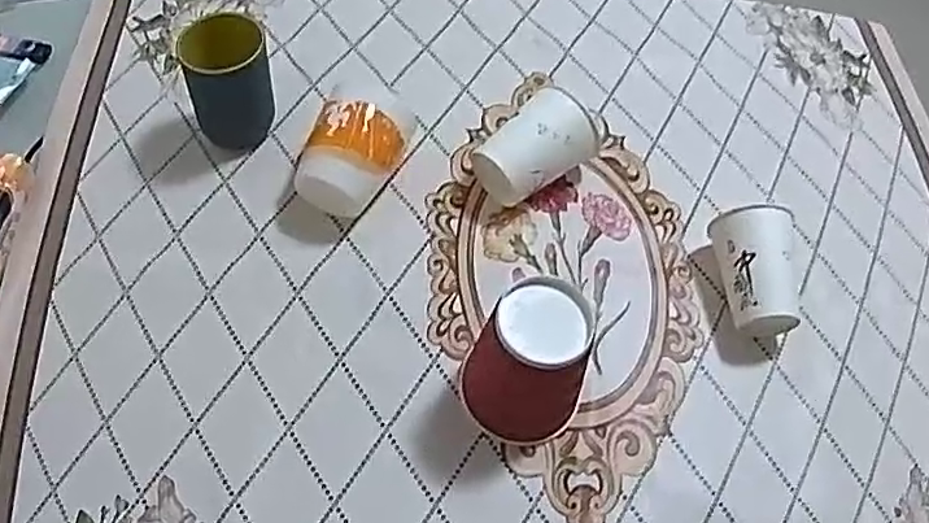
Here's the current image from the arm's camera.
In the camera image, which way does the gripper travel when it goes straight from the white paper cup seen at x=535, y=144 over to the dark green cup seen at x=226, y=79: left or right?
left
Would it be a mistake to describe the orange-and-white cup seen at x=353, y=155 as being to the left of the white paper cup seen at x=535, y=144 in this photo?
no
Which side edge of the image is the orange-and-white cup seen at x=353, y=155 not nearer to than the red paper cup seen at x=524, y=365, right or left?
right
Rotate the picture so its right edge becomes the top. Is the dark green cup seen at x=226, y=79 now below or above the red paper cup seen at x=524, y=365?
below
